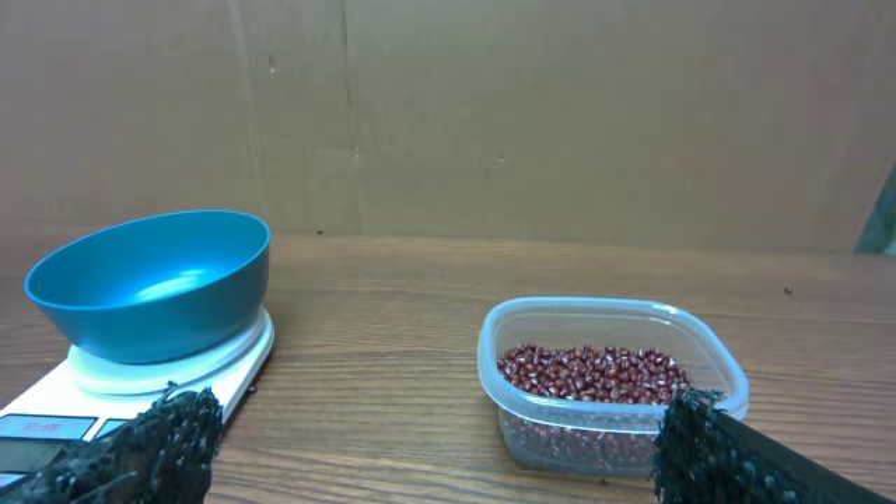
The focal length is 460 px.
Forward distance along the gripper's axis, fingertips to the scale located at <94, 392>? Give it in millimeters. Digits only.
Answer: 176
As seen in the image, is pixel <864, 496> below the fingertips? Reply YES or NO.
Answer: YES
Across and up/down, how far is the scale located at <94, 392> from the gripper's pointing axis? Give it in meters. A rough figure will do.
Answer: left 0.25, down 0.15
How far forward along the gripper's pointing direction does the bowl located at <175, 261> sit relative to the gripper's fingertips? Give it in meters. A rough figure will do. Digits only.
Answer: 0.31
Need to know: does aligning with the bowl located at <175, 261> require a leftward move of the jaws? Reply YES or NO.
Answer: YES
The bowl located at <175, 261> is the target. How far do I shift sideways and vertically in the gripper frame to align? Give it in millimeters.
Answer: left 255, down 115
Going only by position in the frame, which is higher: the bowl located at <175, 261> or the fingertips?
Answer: the bowl located at <175, 261>
